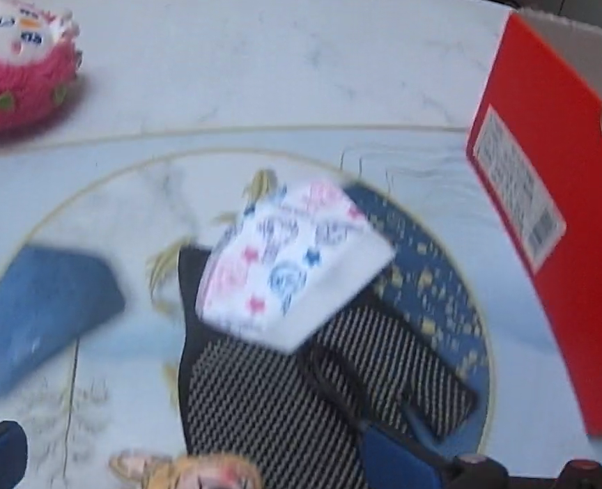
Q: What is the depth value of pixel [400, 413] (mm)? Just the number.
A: 213
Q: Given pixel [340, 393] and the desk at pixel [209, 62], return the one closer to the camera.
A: pixel [340, 393]
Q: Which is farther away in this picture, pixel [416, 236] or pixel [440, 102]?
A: pixel [440, 102]
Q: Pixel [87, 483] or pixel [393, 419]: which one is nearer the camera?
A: pixel [87, 483]
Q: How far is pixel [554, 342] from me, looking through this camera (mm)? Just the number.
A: 252
